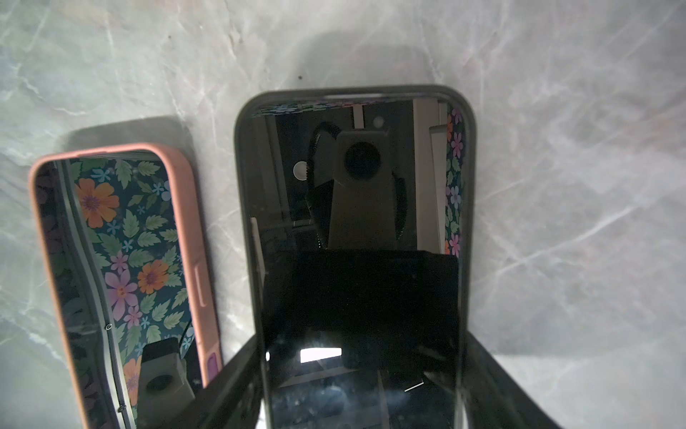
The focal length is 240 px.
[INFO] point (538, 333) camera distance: 9 cm
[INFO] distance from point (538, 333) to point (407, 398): 6 cm
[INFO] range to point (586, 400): 9 cm
